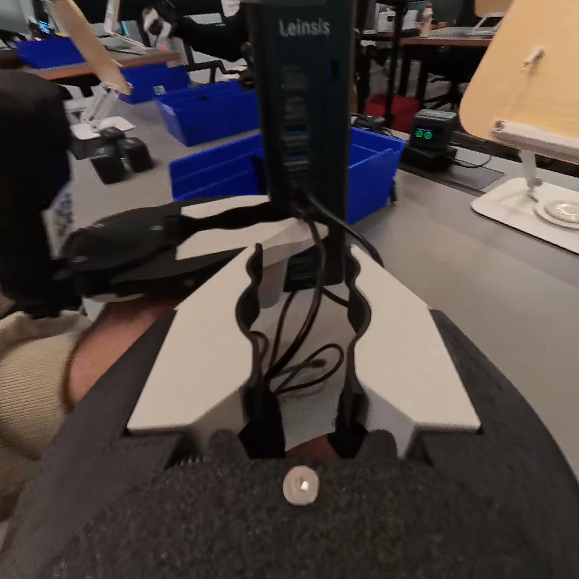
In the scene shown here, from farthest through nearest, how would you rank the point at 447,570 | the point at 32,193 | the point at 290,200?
1. the point at 290,200
2. the point at 32,193
3. the point at 447,570

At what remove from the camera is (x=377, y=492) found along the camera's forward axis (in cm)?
4.9

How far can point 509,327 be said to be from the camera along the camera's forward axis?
30.2 cm

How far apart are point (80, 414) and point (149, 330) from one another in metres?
0.026

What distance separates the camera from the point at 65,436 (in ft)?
0.212

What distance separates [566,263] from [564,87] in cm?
20.4

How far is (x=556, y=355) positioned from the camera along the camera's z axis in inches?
10.82

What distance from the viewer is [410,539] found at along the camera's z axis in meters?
0.044

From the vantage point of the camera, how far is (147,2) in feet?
9.087

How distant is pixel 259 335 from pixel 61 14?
1.178 metres

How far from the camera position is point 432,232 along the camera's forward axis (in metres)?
0.430

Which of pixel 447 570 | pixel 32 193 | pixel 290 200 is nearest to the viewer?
pixel 447 570

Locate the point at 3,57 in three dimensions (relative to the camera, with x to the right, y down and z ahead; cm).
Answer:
(-133.7, -109.9, 145.3)

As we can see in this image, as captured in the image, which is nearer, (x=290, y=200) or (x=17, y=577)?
(x=17, y=577)

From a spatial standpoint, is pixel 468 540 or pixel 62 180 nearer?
pixel 468 540

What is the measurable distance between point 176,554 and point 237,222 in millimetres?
191

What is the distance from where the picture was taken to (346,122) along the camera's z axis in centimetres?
16.3

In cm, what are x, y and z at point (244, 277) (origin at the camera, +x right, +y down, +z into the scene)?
(-1.6, -0.5, 10.9)

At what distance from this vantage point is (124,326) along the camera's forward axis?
0.609 ft

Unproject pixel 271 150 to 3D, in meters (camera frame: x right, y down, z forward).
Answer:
(-0.009, -0.079, 0.167)

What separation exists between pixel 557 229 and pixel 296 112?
446 millimetres

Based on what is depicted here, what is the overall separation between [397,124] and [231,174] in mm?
2356
